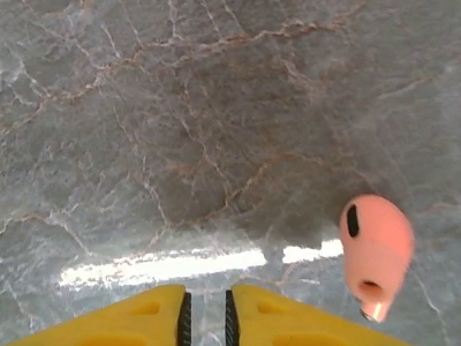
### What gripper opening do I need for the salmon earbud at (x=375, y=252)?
0.014 meters

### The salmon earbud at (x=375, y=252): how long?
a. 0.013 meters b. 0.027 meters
b

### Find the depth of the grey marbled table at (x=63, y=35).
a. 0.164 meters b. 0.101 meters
b

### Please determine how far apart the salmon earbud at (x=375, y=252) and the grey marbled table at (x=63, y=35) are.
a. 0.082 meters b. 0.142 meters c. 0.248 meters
a

